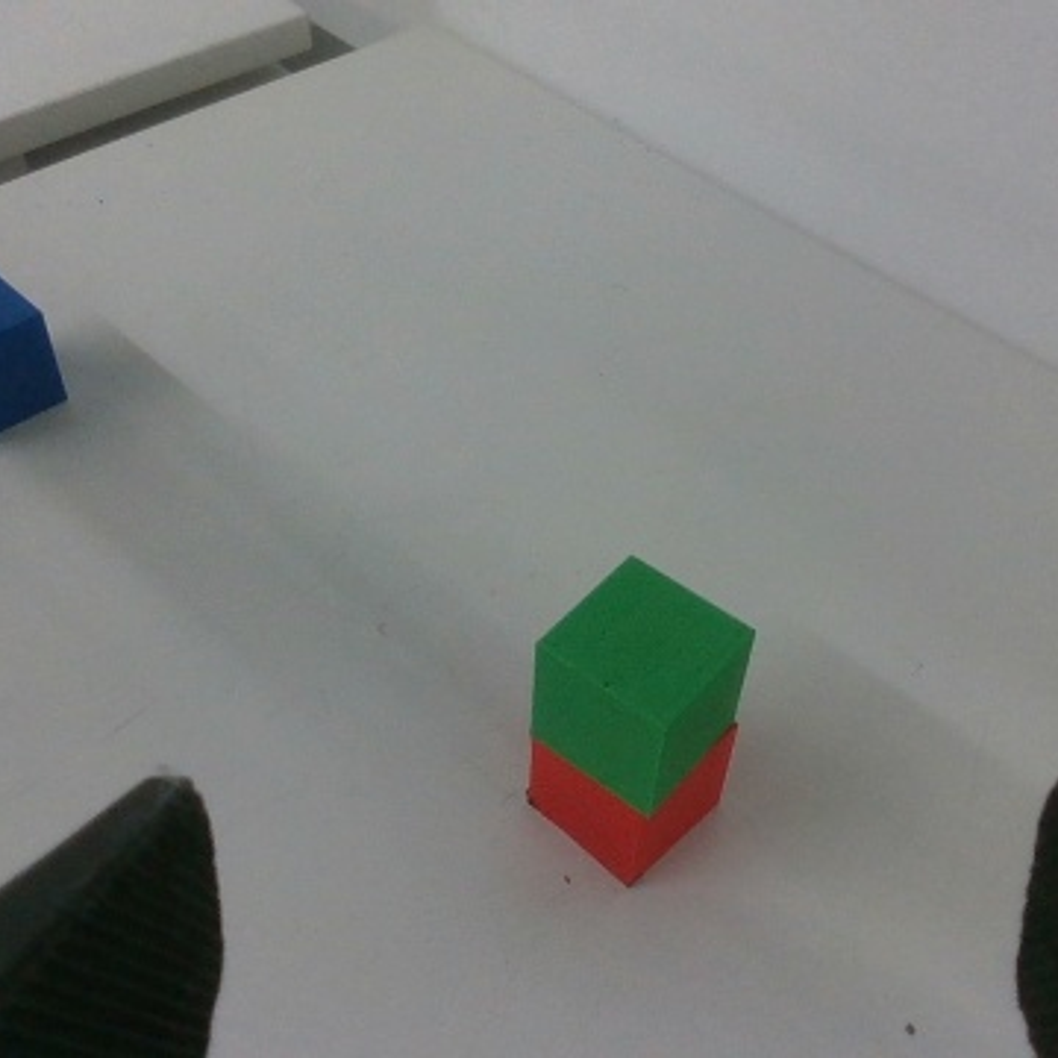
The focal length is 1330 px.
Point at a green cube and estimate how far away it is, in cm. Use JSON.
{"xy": [642, 659], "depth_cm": 41.1}
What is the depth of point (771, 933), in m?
0.457
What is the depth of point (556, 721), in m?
0.433
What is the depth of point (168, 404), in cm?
62.6
